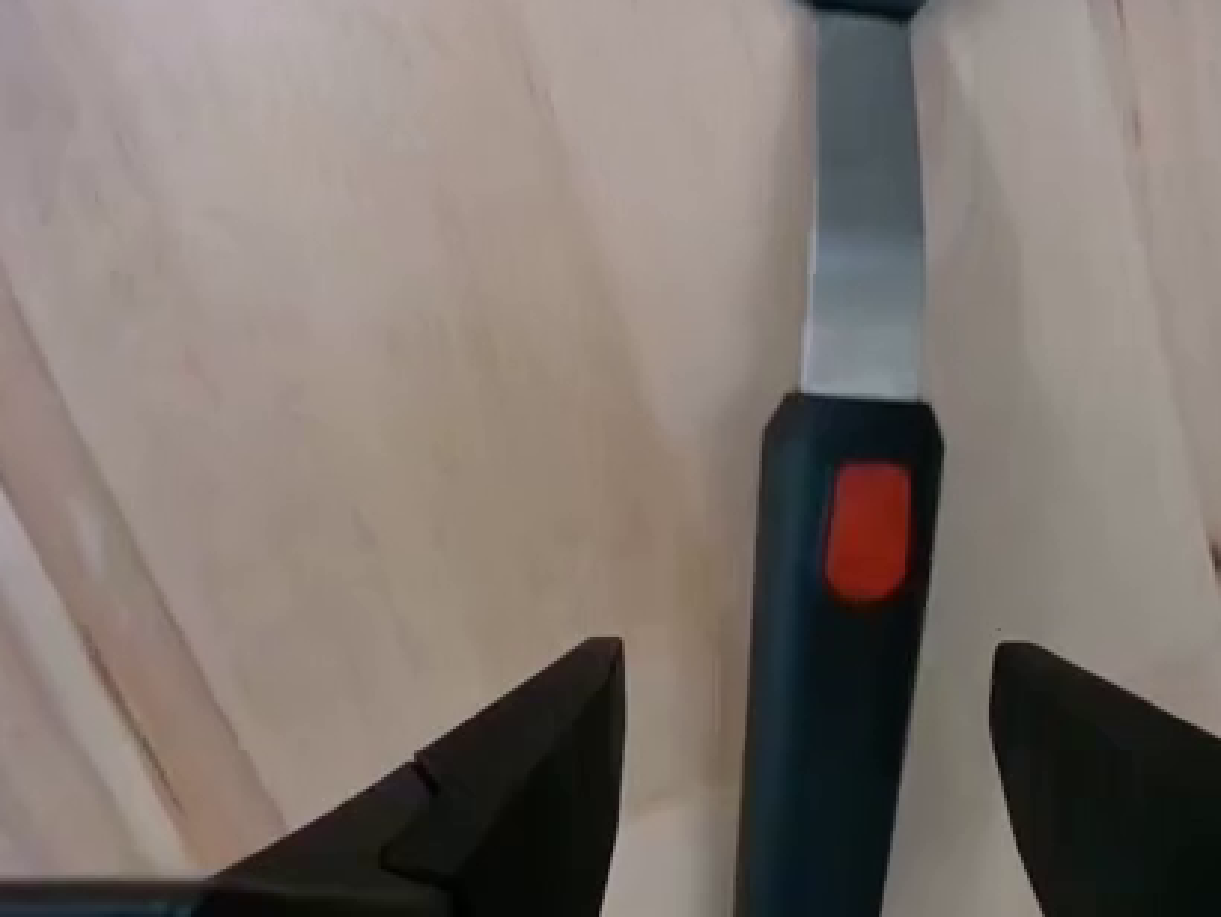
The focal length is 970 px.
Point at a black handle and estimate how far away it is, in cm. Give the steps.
Location: (850, 451)
Edges: (748, 725), (902, 737)
Size in pixels = √((902 − 748)² + (737 − 725)²) = 154 px
Real size ≈ 2.3 cm
Distance from the camera = focal length × real size ÷ size in pixels = 970 × 2.3 ÷ 154 = 14.5 cm
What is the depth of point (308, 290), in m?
0.136
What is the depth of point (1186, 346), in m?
0.175
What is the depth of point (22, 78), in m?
0.124
